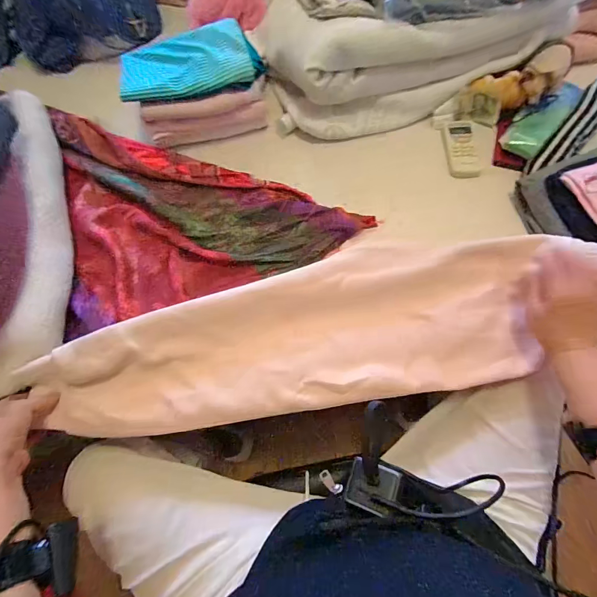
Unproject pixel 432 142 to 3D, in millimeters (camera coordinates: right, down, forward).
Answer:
(268, -312, 680)

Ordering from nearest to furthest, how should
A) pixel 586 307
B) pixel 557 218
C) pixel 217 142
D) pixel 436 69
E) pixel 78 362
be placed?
pixel 586 307 → pixel 78 362 → pixel 557 218 → pixel 436 69 → pixel 217 142

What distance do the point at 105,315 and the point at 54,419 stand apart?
0.163m

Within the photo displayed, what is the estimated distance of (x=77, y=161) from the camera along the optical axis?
0.662m

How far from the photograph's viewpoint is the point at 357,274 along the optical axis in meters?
0.565

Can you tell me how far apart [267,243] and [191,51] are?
372mm

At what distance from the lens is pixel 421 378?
512 mm

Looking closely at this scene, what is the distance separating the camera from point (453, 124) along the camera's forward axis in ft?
2.142

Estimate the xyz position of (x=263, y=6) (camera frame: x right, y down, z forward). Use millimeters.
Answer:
(-74, -614, 713)

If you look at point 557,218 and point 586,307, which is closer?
point 586,307

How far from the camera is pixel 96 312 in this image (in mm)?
550

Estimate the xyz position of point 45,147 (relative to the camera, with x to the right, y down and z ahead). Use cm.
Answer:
(-44.1, -26.3, 59.1)

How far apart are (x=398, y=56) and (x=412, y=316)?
0.459 meters

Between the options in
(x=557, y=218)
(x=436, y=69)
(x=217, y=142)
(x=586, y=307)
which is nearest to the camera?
(x=586, y=307)

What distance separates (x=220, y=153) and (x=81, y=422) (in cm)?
56.1

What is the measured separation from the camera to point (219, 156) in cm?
72.9

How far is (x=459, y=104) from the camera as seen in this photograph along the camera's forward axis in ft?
2.146

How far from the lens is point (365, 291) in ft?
1.851

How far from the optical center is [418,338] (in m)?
0.537

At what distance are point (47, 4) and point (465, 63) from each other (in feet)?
2.910

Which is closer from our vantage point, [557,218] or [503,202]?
[557,218]

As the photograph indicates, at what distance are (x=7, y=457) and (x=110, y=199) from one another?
438mm

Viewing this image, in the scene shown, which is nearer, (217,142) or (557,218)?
(557,218)
